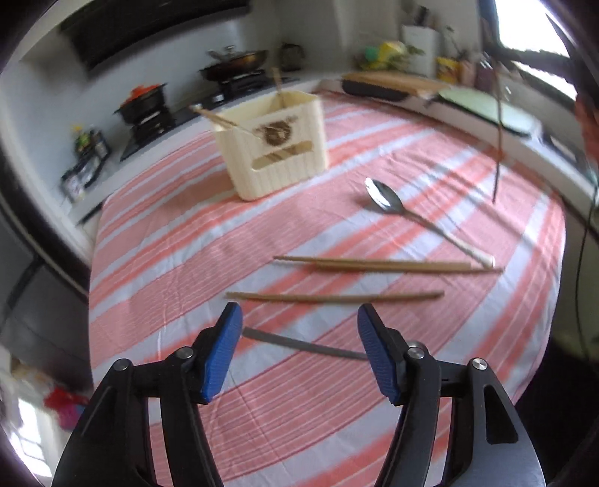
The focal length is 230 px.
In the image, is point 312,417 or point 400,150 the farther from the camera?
point 400,150

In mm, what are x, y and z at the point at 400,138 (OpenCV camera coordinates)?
(216, -229, 413)

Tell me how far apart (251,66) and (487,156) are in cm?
88.7

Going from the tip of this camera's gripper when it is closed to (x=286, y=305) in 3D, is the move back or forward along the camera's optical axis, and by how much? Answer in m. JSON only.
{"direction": "forward", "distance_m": 0.102}

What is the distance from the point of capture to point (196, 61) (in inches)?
32.45

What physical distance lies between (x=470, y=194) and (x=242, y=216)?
0.36m

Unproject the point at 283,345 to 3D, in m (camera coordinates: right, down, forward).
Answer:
(-0.013, 0.092, 0.206)

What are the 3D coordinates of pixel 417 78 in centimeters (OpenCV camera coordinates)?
(41.3, -58.5, 55.6)

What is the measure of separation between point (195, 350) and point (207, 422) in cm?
16.1

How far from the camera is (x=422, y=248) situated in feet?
0.80

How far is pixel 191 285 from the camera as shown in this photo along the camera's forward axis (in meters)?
0.27

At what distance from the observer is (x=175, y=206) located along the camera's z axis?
1.279 feet

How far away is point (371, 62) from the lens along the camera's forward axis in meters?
0.72

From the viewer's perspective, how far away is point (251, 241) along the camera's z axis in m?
0.30

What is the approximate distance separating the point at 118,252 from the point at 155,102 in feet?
2.24

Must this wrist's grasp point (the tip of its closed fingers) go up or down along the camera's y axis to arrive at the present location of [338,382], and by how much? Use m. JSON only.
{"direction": "down", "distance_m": 0.081}

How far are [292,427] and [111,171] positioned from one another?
2.734 ft

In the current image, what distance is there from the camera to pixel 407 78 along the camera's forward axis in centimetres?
55.1

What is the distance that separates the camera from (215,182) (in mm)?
413

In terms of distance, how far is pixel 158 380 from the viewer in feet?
0.20

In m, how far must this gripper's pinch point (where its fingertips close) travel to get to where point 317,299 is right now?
0.10

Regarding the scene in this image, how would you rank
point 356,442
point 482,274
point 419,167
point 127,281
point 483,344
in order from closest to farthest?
point 356,442 < point 483,344 < point 482,274 < point 127,281 < point 419,167

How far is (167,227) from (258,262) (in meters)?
0.20

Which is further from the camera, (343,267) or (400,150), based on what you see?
(400,150)

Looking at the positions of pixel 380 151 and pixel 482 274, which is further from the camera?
pixel 380 151

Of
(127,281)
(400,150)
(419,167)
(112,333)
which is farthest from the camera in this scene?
(400,150)

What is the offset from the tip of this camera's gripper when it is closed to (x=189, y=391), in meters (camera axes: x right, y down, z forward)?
(-0.034, 0.010, -0.074)
